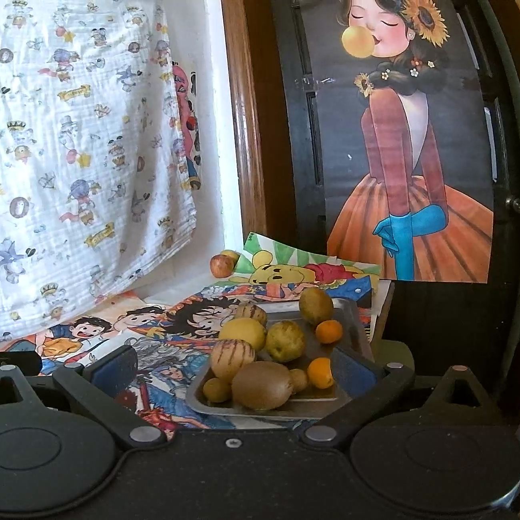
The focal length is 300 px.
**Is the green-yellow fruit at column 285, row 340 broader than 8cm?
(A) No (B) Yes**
(A) No

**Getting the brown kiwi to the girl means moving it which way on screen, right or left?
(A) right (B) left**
(A) right

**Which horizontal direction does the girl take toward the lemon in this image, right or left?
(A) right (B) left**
(B) left

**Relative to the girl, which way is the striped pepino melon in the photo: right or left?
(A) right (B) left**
(B) left

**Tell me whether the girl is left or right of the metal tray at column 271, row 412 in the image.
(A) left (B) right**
(B) right

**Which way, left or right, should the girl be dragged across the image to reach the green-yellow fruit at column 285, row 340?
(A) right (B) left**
(B) left

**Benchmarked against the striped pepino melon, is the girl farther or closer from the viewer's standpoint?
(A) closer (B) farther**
(B) farther

